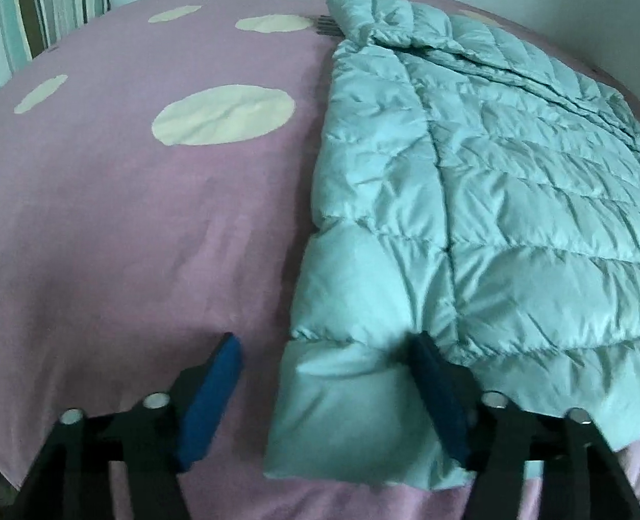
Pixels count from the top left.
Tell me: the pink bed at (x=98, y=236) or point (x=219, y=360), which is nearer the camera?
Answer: Point (x=219, y=360) is closest.
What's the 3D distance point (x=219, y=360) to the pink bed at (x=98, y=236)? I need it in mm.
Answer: Straight line: 113 mm.
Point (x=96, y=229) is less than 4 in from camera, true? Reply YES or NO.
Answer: NO
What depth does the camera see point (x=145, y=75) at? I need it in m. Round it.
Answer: Roughly 0.25 m.
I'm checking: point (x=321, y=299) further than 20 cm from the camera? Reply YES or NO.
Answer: NO
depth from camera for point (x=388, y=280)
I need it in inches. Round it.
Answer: That's 5 in.
